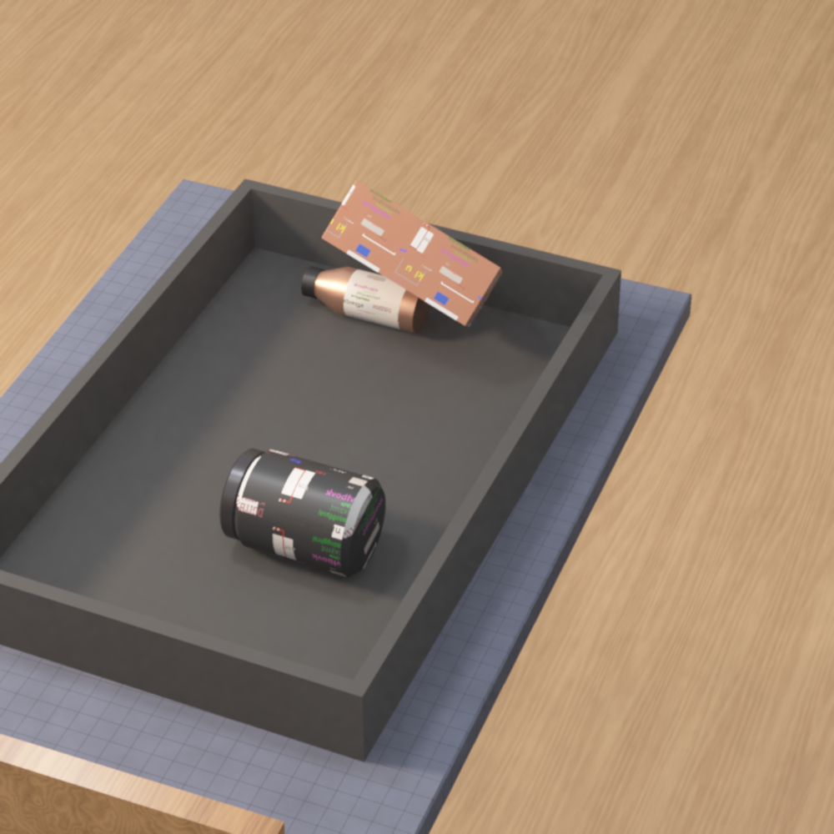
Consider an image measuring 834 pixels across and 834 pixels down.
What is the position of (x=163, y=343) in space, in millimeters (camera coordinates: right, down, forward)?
(-242, -70, 2226)

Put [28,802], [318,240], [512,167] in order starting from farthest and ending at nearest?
[512,167], [318,240], [28,802]

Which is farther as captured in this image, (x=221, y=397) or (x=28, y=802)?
(x=221, y=397)

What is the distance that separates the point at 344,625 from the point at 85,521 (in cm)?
26.5

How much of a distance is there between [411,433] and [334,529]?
0.225 m

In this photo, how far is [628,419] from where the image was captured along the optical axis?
2170mm

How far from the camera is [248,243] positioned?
2358 millimetres

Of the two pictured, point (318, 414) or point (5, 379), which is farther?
point (5, 379)

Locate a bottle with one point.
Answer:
[366, 297]

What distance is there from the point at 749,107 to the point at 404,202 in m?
0.694

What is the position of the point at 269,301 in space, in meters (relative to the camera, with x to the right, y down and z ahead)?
(-0.145, -0.114, 2.304)

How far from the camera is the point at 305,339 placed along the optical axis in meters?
2.257

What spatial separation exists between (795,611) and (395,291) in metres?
1.219

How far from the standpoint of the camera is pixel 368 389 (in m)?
2.199

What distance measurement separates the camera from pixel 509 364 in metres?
2.226

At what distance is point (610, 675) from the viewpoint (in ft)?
10.384

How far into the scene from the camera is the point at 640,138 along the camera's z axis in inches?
164.47

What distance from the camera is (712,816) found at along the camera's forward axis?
117.12 inches
